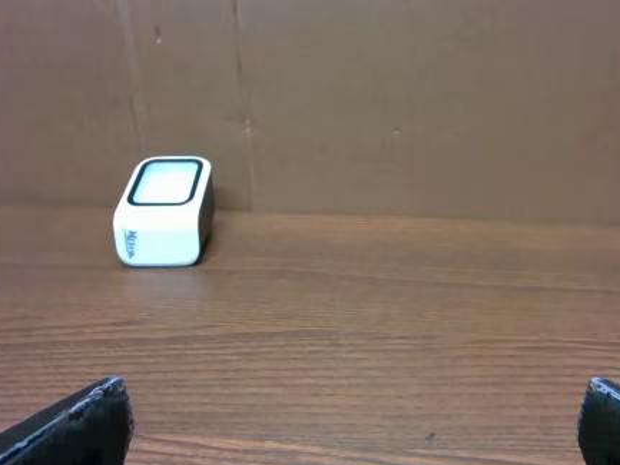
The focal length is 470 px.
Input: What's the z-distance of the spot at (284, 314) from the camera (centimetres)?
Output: 44.2 centimetres or so.
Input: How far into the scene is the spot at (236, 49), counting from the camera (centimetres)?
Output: Close to 57.8 centimetres.
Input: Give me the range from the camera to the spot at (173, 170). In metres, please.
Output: It's 0.562 metres away.
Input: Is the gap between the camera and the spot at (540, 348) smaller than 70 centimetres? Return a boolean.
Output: True
